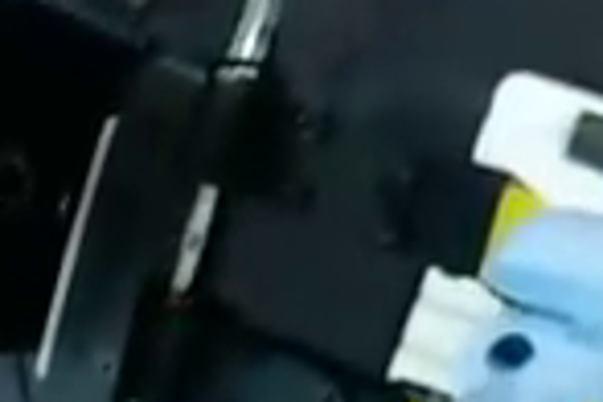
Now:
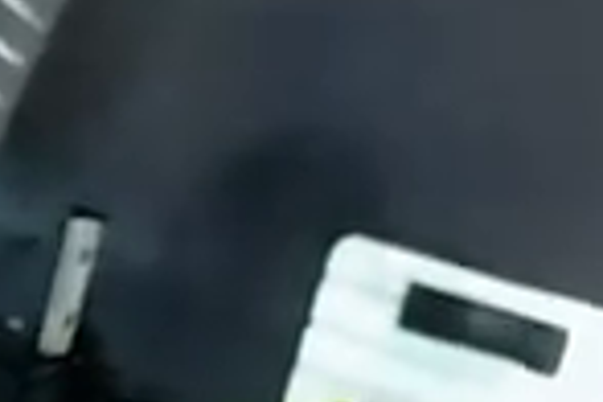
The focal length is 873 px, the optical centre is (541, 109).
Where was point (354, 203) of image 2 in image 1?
[520, 44]
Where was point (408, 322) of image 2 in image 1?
[575, 152]
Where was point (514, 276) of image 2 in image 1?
out of view
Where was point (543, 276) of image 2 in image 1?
out of view
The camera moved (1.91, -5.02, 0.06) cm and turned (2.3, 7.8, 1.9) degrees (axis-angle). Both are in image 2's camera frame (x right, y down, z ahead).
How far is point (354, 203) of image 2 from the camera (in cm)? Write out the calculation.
In image 1: (520, 44)
Lens distortion: small
Corrected for the turn = (520, 44) rotated by (-2.3, -7.8, -1.9) degrees = (399, 81)
Shift in y = 81 - 203 = -122 px
Pixels from centre = 81 - 109 = -28 px
Depth = (focal length * move down - pixels from centre * move ahead) / shift = (873 * (-5.02) - (-28) * 0.06) / (-122) = (-4382.46 - (-1.68)) / (-122) = -4380.78 / (-122) = 35.9 cm
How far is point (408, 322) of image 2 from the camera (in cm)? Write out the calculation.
In image 1: (575, 152)
Lens distortion: small
Corrected for the turn = (575, 152) rotated by (-2.3, -7.8, -1.9) degrees = (458, 188)
Shift in y = 188 - 322 = -134 px
Pixels from centre = 188 - 109 = 79 px
Depth = (focal length * move down - pixels from centre * move ahead) / shift = (873 * (-5.02) - 79 * 0.06) / (-134) = (-4382.46 - 4.74) / (-134) = -4387.2 / (-134) = 32.7 cm
